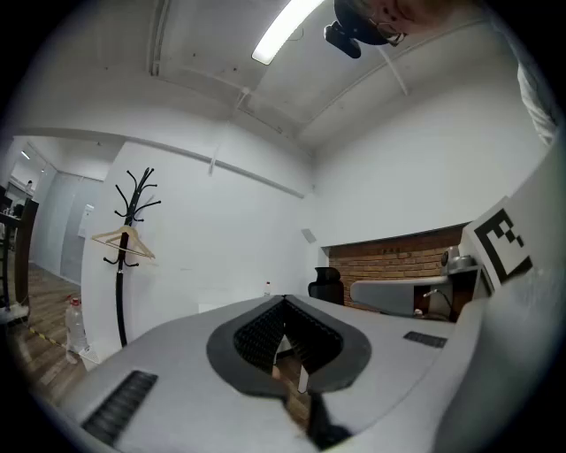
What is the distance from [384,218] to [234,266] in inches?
61.25

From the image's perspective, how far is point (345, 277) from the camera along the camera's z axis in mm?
1479

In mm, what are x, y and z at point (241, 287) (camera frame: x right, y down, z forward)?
(-411, 629, 1228)

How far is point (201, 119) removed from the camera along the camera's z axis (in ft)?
4.11

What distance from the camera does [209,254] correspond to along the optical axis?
113.7cm

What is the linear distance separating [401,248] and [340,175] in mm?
1178

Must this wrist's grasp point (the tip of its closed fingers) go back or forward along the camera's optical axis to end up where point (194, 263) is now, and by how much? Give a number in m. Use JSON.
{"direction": "forward", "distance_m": 0.934}

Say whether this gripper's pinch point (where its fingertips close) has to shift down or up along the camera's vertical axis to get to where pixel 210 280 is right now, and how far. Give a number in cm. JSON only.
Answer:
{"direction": "down", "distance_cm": 46.0}

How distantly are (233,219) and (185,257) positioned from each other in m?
0.60

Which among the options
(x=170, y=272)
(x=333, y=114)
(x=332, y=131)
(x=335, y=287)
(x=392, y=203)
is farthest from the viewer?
(x=332, y=131)

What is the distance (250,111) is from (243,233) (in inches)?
74.07

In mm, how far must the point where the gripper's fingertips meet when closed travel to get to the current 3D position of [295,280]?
1629

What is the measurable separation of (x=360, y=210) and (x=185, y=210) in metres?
1.81

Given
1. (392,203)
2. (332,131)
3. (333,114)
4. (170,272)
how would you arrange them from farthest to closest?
(332,131) > (333,114) > (392,203) > (170,272)

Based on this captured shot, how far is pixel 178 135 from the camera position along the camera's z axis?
3.522ft

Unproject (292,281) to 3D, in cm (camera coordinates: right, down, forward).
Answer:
(11.2, 69.9, 156.3)

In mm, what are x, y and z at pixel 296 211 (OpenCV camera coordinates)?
(193, -200, 1879)

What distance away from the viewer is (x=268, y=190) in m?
1.68

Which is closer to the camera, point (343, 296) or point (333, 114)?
point (343, 296)

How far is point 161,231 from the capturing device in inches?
36.76

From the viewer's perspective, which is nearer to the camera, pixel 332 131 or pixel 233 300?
pixel 233 300

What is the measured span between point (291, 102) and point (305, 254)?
2.28 metres

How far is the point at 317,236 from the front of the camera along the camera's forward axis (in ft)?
5.78

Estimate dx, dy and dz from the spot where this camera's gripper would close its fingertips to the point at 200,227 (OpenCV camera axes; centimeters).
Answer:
(-78.8, -2.7, 103.1)

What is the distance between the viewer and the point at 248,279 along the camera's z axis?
4.236ft

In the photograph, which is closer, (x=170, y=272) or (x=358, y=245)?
(x=170, y=272)

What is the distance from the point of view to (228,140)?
1.42m
